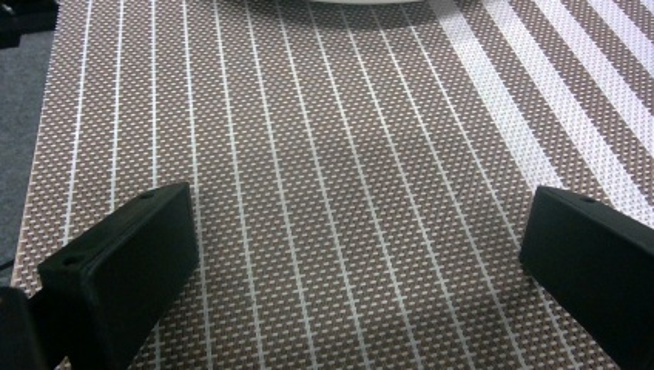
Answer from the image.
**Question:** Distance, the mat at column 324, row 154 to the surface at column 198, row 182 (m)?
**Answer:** 0.04 metres

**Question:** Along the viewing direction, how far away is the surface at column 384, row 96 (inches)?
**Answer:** 5 inches

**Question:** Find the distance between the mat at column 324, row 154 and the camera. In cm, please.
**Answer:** 11 centimetres

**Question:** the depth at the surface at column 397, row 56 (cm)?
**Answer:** 13 centimetres

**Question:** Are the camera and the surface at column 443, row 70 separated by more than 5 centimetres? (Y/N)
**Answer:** Y

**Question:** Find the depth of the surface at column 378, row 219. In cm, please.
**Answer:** 10 centimetres

